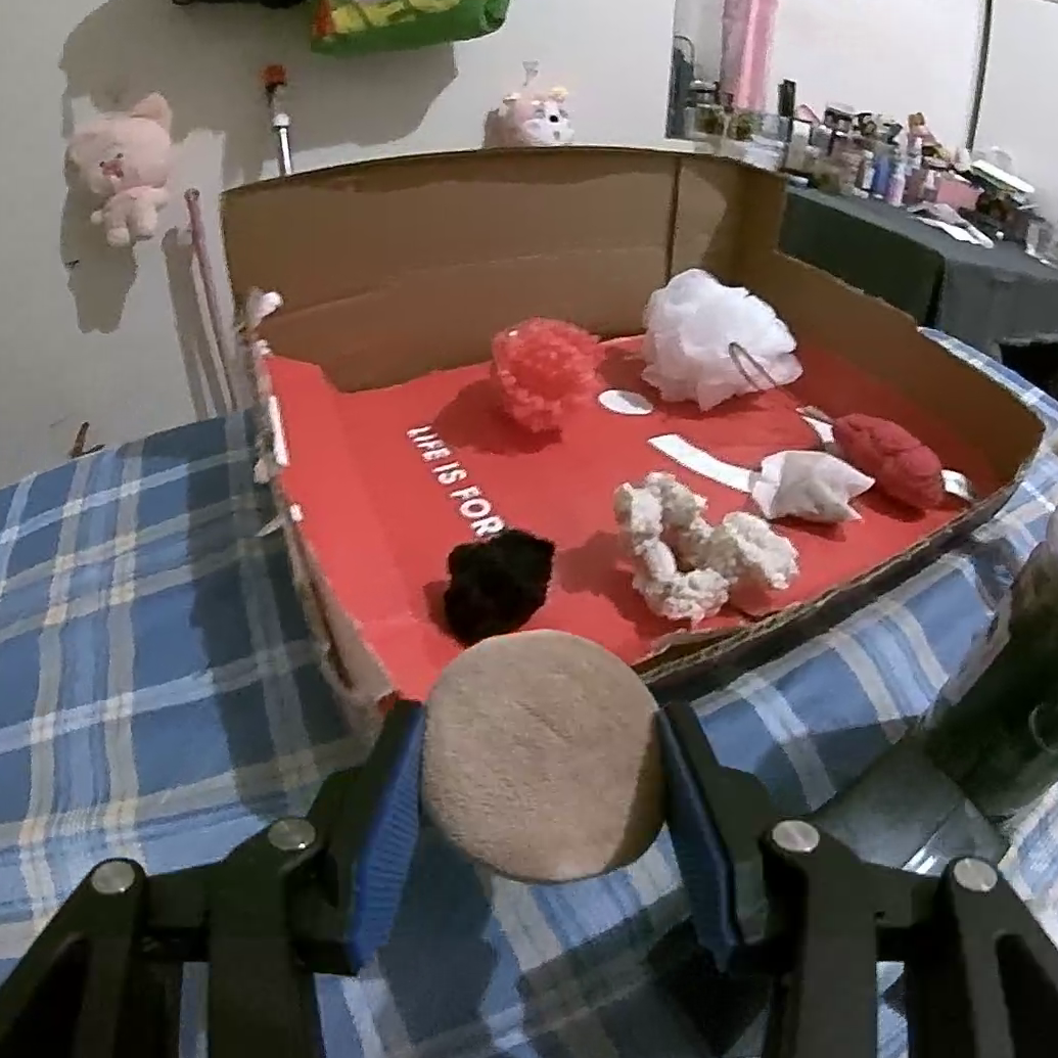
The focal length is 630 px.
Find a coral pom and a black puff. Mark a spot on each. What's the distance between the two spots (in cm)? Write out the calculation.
Coral pom: at (542, 368), depth ≈ 29.7 cm
Black puff: at (502, 576), depth ≈ 21.2 cm
Difference in the image plane ≈ 10.0 cm
Depth difference = 29.7 - 21.2 = 8.5 cm
Total distance = √(difference in the image plane² + depth difference²) = √(10.0² + 8.5²) = 13.1 cm
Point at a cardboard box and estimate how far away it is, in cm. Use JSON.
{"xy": [395, 262], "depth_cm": 31.7}
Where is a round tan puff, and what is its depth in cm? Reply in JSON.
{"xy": [542, 775], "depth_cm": 10.5}
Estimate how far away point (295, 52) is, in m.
0.75
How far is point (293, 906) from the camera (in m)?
0.07
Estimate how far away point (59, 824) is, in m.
0.15
